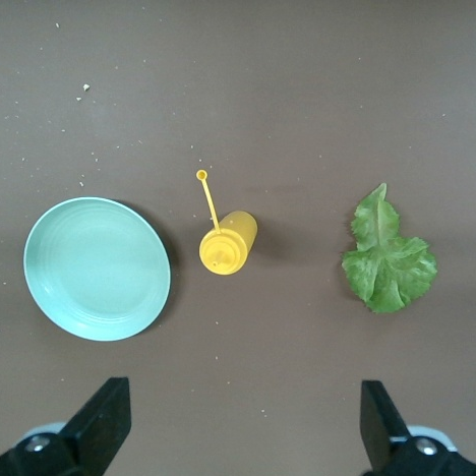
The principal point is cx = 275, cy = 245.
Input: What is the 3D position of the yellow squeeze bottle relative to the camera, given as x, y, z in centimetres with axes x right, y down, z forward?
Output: (-4.7, 0.1, 37.6)
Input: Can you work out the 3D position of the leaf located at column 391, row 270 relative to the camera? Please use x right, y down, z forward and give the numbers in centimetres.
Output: (15.4, 3.2, 52.3)
